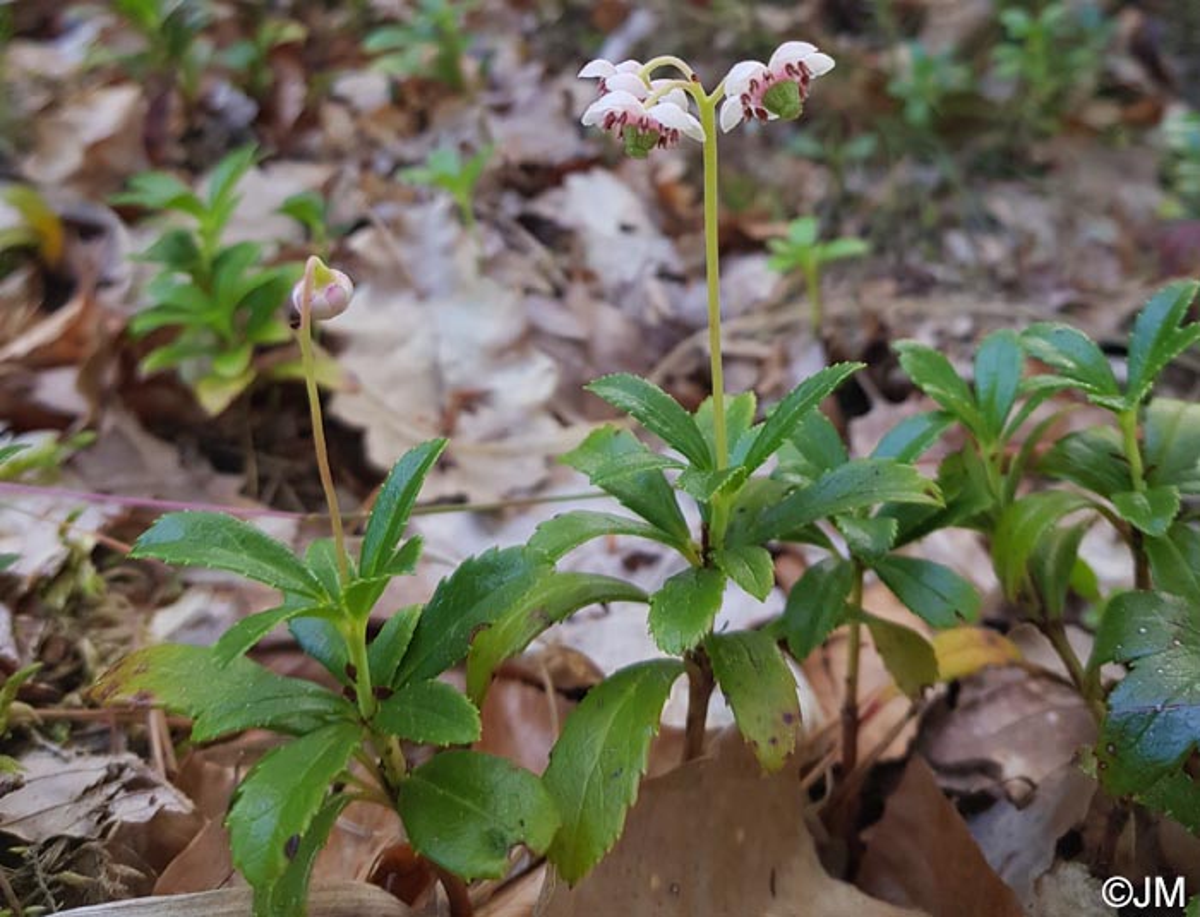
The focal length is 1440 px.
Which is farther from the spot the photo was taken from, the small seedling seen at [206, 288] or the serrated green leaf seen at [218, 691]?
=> small seedling
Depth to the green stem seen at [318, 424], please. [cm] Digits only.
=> 24.3
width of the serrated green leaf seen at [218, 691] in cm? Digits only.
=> 1.3
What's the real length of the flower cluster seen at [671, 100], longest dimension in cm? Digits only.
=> 4.3
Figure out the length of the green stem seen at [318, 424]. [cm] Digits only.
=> 5.3
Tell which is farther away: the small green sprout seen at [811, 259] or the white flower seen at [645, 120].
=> small green sprout
